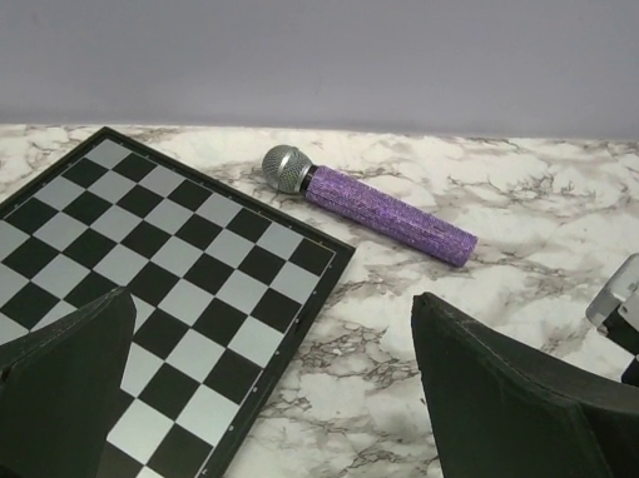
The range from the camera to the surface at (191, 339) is 403 mm.
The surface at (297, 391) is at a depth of 414 mm.
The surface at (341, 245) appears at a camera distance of 494 mm.
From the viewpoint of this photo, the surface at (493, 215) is 591 mm away.
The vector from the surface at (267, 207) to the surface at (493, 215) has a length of 271 mm.
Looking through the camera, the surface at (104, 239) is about 450 mm away.
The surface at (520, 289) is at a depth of 526 mm.
